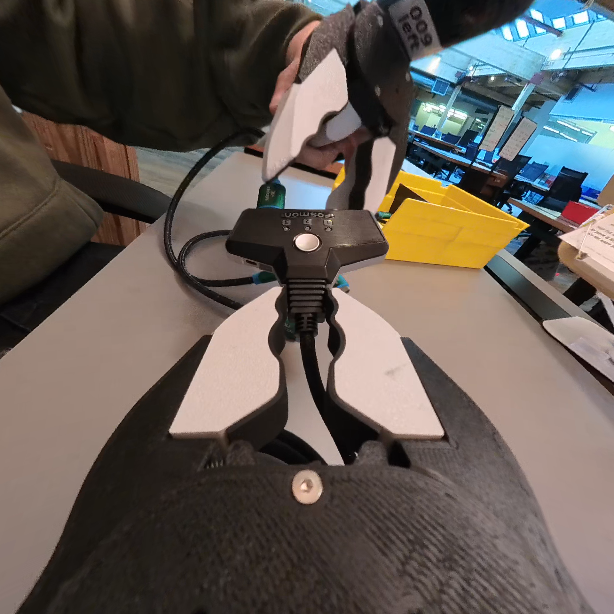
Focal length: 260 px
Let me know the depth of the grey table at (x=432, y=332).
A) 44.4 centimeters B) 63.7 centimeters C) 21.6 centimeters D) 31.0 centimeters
D) 31.0 centimeters

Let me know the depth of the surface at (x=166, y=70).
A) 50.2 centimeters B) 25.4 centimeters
B) 25.4 centimeters

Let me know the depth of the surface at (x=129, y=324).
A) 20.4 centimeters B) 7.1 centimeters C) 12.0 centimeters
A) 20.4 centimeters

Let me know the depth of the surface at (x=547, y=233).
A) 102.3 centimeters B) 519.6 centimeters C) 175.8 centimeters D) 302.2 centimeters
C) 175.8 centimeters

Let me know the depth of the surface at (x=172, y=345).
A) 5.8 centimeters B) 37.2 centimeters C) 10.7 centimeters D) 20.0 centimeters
D) 20.0 centimeters

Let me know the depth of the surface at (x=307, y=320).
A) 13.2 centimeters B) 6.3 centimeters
A) 13.2 centimeters

